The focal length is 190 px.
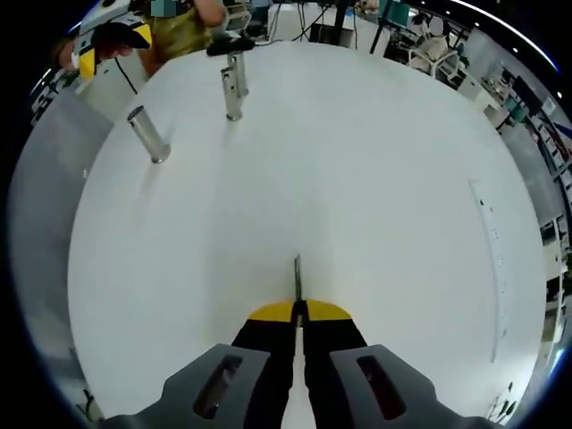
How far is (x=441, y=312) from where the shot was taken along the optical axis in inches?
5.00

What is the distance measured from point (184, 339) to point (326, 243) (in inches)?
5.45

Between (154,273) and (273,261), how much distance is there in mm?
104

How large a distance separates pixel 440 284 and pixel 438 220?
0.070 meters

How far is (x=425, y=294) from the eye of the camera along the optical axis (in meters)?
0.134

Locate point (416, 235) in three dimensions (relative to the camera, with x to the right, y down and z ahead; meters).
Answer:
(0.116, 0.017, 0.155)

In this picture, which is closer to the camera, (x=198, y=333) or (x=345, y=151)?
(x=198, y=333)

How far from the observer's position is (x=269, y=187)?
15.9 centimetres

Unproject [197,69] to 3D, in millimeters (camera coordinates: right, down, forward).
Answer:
(-198, -299, 251)

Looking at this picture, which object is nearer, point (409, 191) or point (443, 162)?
point (409, 191)

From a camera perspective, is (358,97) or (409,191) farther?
(358,97)

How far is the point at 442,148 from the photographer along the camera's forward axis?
8.51 inches

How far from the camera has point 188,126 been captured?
0.599 feet

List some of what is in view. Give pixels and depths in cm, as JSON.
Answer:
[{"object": "cotter pin", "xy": [297, 276], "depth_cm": 13.3}]

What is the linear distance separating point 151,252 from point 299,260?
128mm

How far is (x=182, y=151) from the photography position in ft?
0.551

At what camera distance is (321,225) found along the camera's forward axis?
150 mm

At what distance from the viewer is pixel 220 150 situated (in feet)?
0.560
